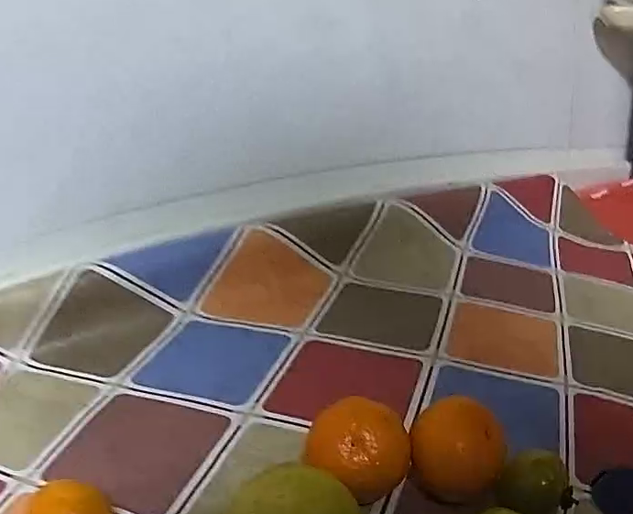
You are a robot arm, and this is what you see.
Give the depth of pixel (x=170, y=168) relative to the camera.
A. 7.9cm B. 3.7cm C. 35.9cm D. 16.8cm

C. 35.9cm

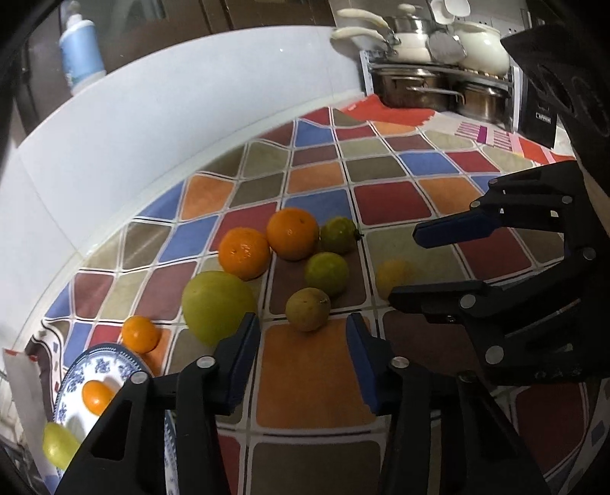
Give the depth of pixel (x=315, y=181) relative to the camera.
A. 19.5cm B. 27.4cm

B. 27.4cm

